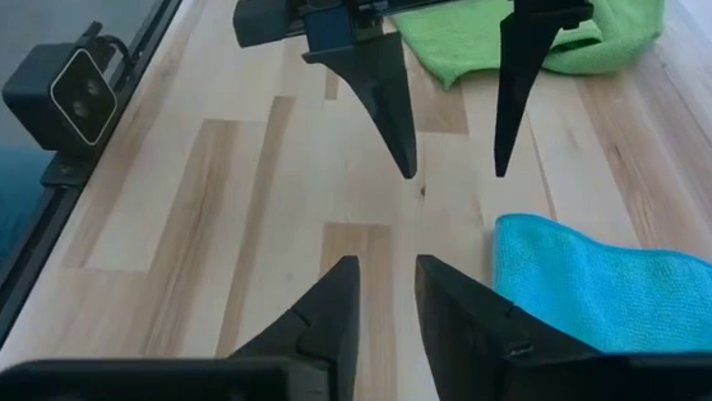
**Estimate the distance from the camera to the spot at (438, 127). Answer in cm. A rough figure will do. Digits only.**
28

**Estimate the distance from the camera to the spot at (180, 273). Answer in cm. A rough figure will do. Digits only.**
21

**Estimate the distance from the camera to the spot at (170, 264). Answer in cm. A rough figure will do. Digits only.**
21

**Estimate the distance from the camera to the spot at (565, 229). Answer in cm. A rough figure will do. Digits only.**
22

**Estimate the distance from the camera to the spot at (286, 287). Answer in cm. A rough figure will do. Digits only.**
21

